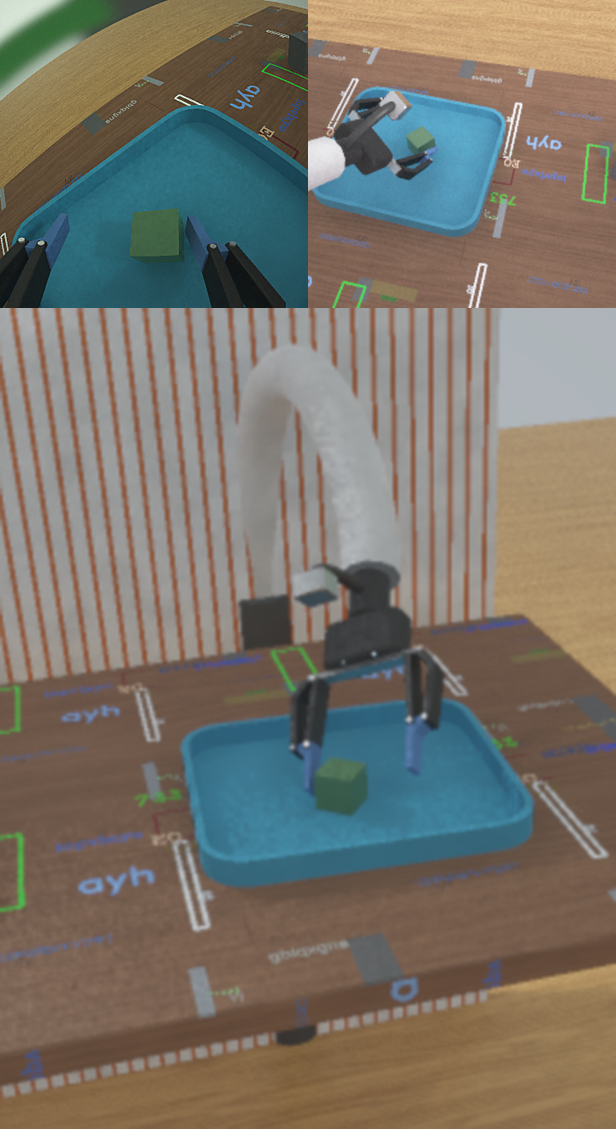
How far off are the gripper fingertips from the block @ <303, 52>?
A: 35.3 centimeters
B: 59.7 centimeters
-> A
